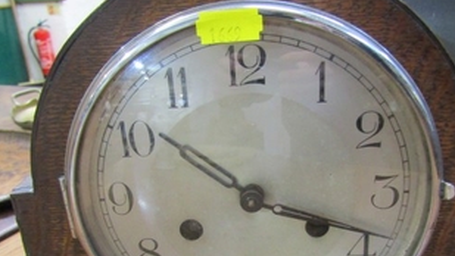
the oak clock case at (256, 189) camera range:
36 cm.
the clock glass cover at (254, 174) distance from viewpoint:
36 cm.
